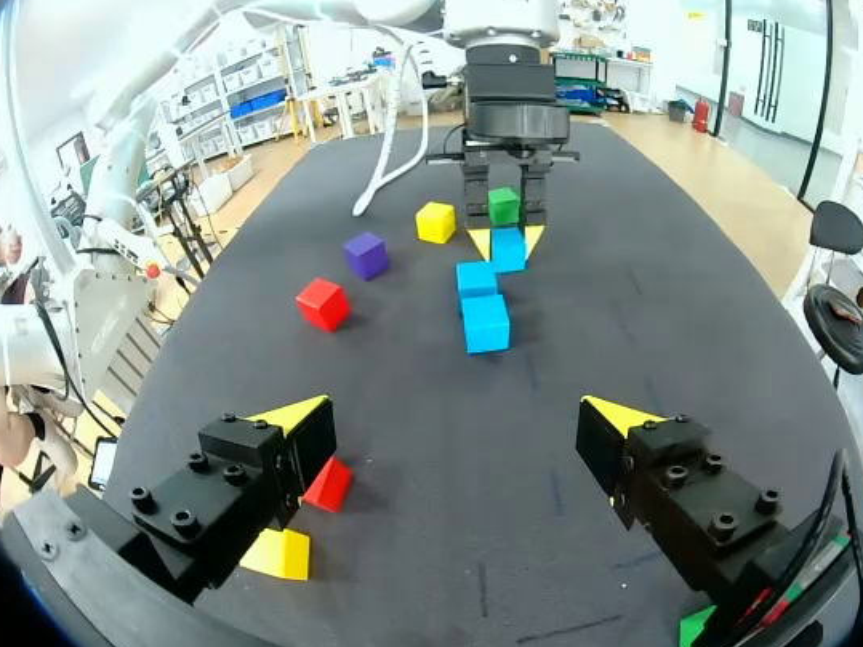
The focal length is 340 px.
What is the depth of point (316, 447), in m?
0.09
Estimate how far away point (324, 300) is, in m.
0.25
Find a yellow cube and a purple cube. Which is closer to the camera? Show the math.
Yellow cube: at (434, 221), depth ≈ 33.7 cm
Purple cube: at (367, 258), depth ≈ 30.4 cm
Depths: 30.4 < 33.7
Closer to the camera: purple cube
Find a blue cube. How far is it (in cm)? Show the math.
Position in the image: (484, 314)
Edge pixels: (483, 296), (490, 352)
Span in pixels = sqrt((490 - 483)^2 + (352 - 296)^2) = 56 px
True span ≈ 4.1 cm
Distance from the camera = focal length * true span / span in pixels = 340 * 4.1 / 56 = 24.9 cm
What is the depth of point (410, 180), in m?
0.48
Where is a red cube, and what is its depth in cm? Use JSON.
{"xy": [324, 306], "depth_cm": 25.2}
